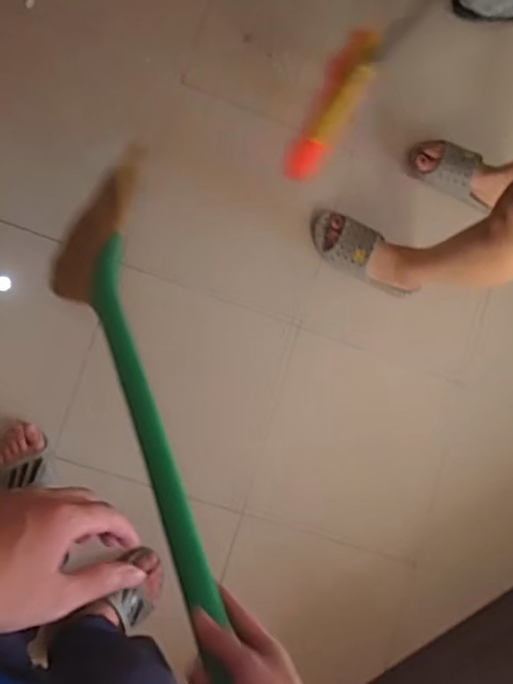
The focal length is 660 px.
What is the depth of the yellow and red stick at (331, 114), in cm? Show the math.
Edge pixels: (372, 30), (293, 180)
Actual size ≈ 30.2 cm
Size in pixels = √((372 − 293)² + (180 − 30)²) = 170 px
Depth = focal length × actual size / size in pixels = 660 × 30.2 / 170 = 117.2 cm
